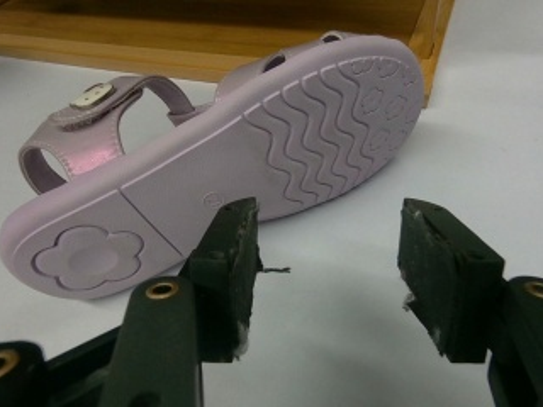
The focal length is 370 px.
Which one is closer to the lens, the surface at column 97, row 70 or the surface at column 260, row 100, in this image? -> The surface at column 260, row 100.
From where the camera is, is the surface at column 301, row 192 the more distant one compared to the surface at column 345, row 95? -> Yes.
Which lies at the greater depth: the surface at column 97, row 268 or the surface at column 197, row 267? -> The surface at column 97, row 268.
Estimate the camera's range to the surface at column 396, row 117. In inches, please. -> Roughly 6.1 in.
